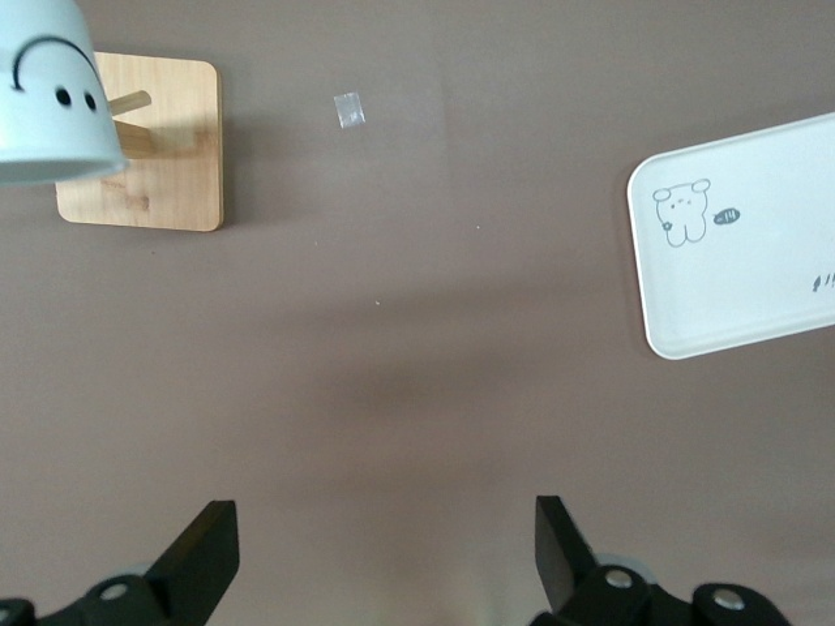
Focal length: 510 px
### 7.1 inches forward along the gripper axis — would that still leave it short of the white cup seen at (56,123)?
no

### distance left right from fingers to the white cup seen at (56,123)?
About 6.4 inches left.

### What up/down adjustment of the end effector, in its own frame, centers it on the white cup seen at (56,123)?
Jog 5.8 inches up.

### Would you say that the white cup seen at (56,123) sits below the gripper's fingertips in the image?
No.

